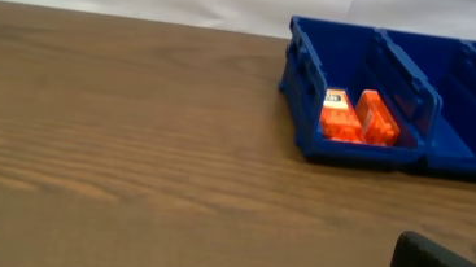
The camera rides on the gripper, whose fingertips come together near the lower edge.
What's the depth to the orange box at pixel [380, 130]?
A: 15 inches B: 10 inches C: 6 inches
A
If I wanted my jaws lined up with the orange box at pixel [380, 130], how far would I slide sideways?
A: left by 6 inches B: right by 6 inches
B
